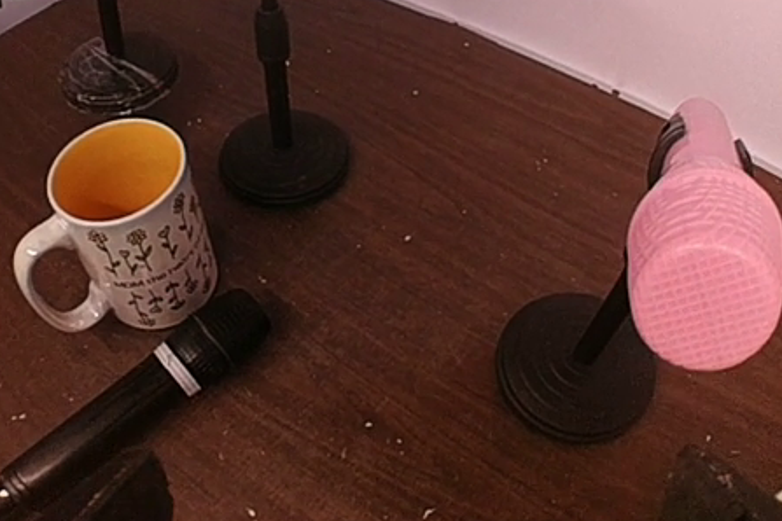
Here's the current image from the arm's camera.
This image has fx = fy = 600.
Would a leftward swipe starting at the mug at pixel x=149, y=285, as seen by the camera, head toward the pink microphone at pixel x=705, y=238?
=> no
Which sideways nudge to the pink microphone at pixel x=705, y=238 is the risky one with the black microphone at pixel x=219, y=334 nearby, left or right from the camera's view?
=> left
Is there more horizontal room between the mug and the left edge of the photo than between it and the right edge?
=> no
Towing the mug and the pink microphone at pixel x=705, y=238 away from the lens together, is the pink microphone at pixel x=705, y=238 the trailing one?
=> yes
